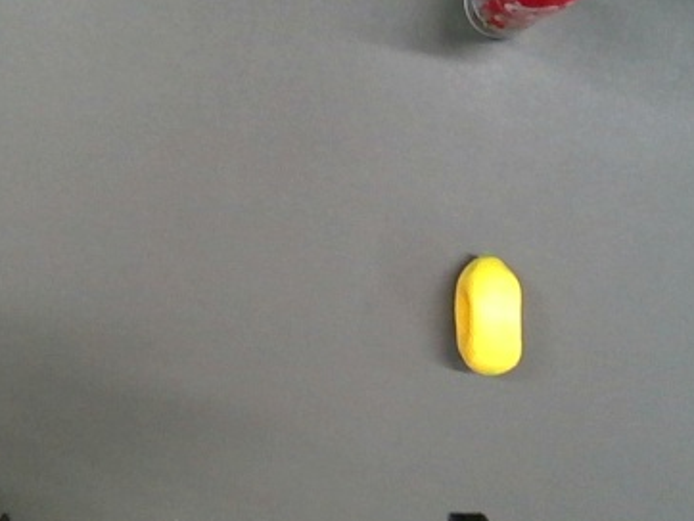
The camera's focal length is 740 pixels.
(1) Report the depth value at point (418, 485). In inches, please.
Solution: approx. 23.1 inches
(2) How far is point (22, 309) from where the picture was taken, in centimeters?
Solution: approx. 54.6 centimeters
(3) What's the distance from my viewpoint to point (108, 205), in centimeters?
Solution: approx. 53.9 centimeters
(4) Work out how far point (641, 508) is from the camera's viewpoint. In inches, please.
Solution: approx. 23.7 inches
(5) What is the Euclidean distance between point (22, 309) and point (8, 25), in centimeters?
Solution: approx. 21.1 centimeters
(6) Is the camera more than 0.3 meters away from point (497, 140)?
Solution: yes
